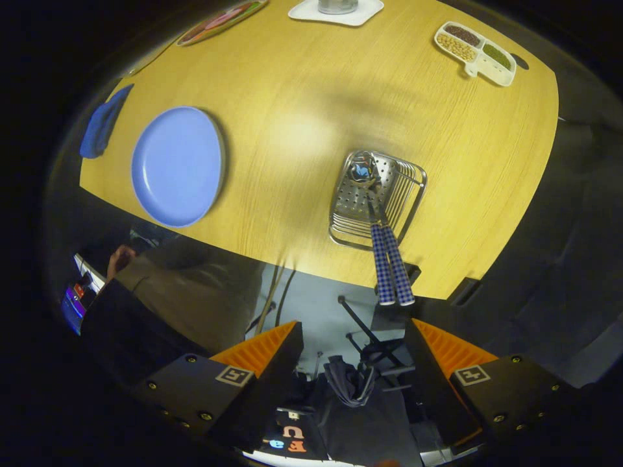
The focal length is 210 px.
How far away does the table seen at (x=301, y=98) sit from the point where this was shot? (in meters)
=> The distance between the lens and the table seen at (x=301, y=98) is 0.200 m.
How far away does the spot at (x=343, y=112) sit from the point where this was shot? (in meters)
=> The distance between the lens and the spot at (x=343, y=112) is 0.203 m.
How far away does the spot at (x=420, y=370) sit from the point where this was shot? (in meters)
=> The distance between the lens and the spot at (x=420, y=370) is 0.079 m.
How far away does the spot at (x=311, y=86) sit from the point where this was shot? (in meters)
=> The distance between the lens and the spot at (x=311, y=86) is 0.191 m.
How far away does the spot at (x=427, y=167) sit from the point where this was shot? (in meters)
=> The distance between the lens and the spot at (x=427, y=167) is 0.219 m.
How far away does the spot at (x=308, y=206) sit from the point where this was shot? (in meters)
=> The distance between the lens and the spot at (x=308, y=206) is 0.263 m.
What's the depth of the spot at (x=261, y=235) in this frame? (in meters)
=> The spot at (x=261, y=235) is at a depth of 0.288 m.
